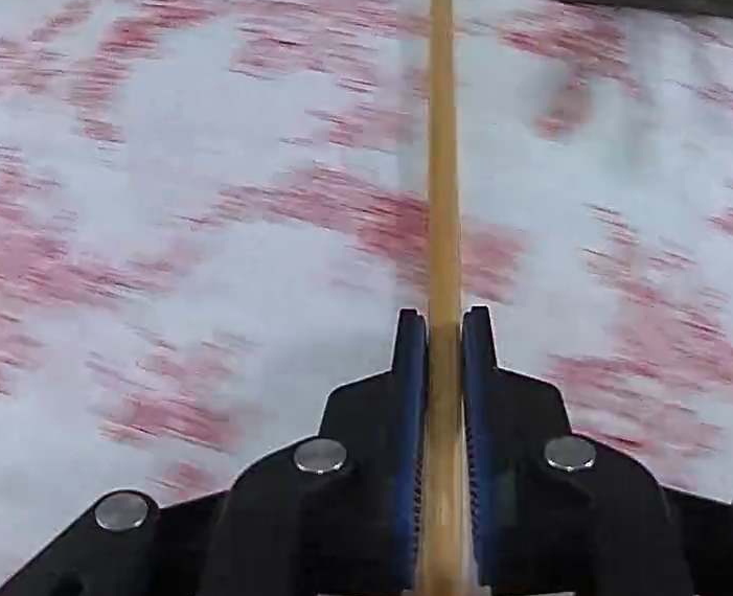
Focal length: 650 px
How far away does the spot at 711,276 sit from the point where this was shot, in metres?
0.140 m
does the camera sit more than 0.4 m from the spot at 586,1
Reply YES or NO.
NO
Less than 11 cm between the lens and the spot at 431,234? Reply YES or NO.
NO
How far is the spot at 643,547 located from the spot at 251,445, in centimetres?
8.2 cm
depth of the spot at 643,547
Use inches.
2.4 in
